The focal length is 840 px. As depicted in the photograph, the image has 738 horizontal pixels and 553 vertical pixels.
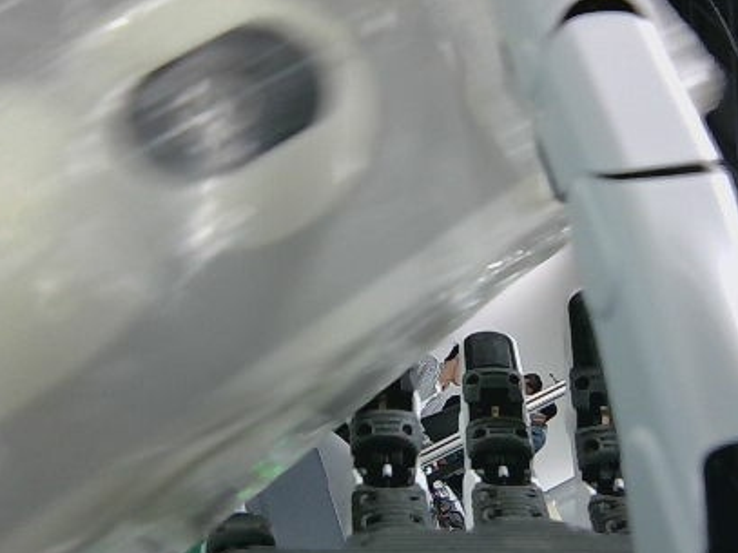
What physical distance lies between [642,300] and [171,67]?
9.0 cm

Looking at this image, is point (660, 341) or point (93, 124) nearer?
point (660, 341)

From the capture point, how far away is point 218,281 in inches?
4.83

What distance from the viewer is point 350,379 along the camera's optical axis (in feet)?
0.43

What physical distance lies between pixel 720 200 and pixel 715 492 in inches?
1.11

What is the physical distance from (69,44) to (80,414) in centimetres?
6.1

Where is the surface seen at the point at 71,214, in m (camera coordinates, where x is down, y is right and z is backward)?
(-0.009, -0.043, -0.126)

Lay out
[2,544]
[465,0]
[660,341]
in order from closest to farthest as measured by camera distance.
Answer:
[660,341] < [2,544] < [465,0]

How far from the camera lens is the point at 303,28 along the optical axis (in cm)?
14.0

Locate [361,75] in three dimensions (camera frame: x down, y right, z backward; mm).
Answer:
(-32, -1, -137)

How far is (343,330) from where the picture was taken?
0.12m

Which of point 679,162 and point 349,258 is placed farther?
point 349,258

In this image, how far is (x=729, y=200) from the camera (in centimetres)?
8.0

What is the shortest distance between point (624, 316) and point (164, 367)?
0.07 m

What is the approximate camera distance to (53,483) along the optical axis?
4.57 inches

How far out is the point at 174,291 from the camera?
12.2 cm

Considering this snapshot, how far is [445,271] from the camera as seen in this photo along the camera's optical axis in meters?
0.12

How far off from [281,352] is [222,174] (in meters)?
0.03

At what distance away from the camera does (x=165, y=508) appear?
0.407ft

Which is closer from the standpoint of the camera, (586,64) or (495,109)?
(586,64)

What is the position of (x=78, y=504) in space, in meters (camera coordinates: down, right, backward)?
(0.031, -0.039, -0.116)

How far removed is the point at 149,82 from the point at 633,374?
9.3 cm

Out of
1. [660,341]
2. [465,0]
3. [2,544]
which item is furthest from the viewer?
[465,0]
